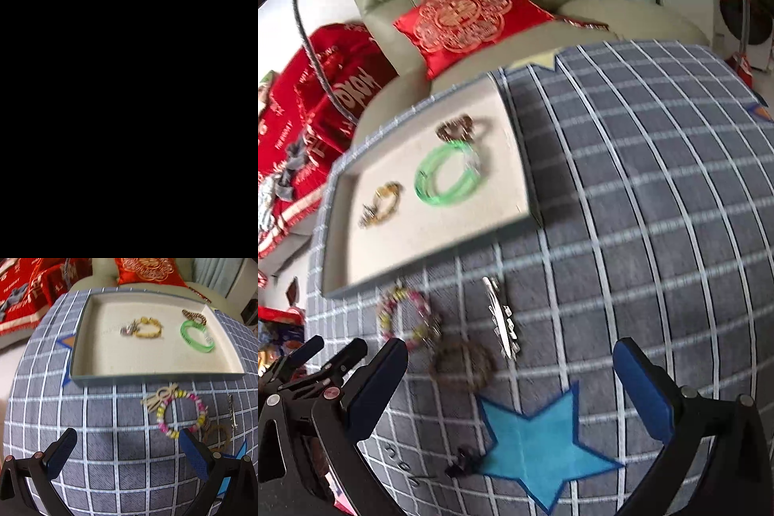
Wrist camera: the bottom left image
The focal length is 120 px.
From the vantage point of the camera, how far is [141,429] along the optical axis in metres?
0.144

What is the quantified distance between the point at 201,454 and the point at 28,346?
1.045 ft

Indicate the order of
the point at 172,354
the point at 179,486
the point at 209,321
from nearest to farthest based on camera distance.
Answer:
the point at 179,486 → the point at 172,354 → the point at 209,321

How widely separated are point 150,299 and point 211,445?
0.307 metres

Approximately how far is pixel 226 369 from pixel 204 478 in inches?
8.62

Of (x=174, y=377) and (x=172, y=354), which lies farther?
(x=172, y=354)

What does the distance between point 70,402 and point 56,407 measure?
2.4cm

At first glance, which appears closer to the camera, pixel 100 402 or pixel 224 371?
pixel 100 402

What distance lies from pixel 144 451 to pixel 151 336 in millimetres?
172

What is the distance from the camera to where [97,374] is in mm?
165

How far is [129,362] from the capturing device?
0.566ft

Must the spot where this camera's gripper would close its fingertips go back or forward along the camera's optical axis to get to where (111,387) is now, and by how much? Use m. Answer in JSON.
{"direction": "forward", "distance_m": 0.033}

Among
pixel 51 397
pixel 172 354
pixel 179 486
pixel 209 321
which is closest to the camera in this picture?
pixel 179 486

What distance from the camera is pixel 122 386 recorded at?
0.163 meters

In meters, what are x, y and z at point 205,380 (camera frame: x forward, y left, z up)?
(0.168, -0.122, 0.011)

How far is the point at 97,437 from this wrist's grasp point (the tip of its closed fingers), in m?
0.043

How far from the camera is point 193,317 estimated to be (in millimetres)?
212

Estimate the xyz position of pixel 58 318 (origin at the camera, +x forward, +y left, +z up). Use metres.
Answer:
(0.219, 0.164, 0.164)

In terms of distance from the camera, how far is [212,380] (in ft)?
0.559

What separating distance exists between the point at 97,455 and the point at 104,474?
28mm

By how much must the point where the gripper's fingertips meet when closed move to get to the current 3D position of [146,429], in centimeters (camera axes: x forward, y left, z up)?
(1.6, -2.3, -1.0)

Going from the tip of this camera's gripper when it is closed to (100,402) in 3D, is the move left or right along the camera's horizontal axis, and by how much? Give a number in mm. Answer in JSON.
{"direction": "left", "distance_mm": 36}

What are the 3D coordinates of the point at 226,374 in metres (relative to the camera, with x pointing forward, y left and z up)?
(0.144, -0.151, 0.022)

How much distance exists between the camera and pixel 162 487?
0.116 m

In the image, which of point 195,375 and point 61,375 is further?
point 61,375

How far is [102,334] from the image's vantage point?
19.0 cm

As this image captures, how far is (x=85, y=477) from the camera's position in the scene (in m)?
0.118
